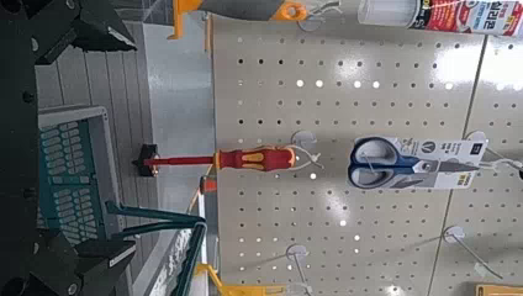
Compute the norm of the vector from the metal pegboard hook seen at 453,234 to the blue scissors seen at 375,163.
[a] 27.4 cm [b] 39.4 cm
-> [a]
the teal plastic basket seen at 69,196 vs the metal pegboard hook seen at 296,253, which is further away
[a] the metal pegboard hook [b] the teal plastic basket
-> [a]
